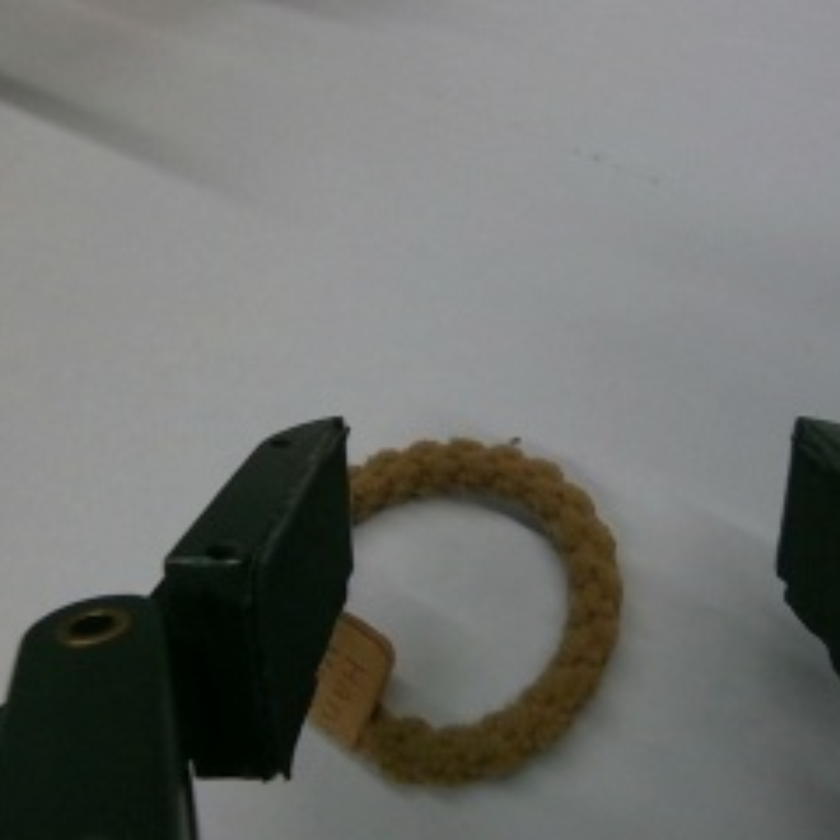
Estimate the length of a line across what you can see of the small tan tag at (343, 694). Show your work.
Actual size ≈ 1.7 cm
Opposite edges: (327, 734), (372, 628)
Size in the image = sqrt((372 - 327)^2 + (734 - 628)^2) = 115 px
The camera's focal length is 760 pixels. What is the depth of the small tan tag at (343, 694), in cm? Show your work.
Distance from the camera = focal length * actual size / size in the image = 760 * 1.7 / 115 = 11.2 cm
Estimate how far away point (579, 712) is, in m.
0.112
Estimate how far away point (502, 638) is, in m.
0.119
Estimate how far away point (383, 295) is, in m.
0.161
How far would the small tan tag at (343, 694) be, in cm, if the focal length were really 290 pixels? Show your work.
Distance from the camera = focal length * actual size / size in the image = 290 * 1.7 / 115 = 4.3 cm
